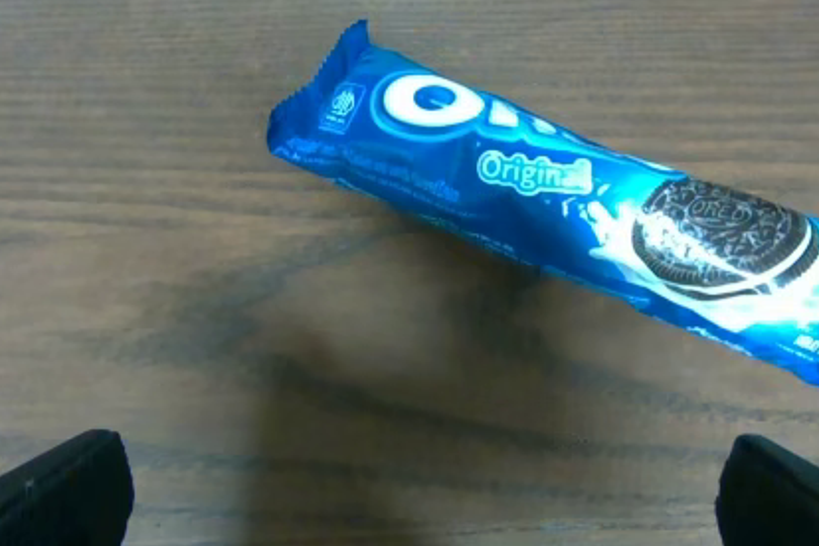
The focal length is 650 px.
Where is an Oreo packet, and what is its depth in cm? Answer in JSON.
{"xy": [740, 270], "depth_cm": 16.6}
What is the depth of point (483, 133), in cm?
18.1
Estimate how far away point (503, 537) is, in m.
0.181
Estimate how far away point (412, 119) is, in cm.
18.6
